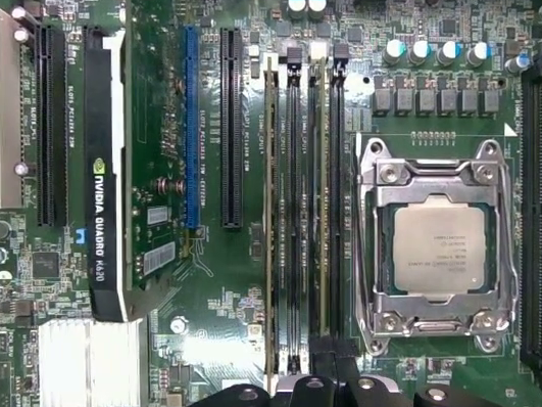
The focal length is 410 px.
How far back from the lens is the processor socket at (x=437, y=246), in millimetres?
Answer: approximately 188 mm
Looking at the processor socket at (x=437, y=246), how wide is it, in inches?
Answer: approximately 1.8 in
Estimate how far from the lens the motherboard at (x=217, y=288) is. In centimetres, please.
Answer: approximately 19.0 cm
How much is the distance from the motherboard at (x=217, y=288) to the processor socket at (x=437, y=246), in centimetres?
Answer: approximately 10.4 cm
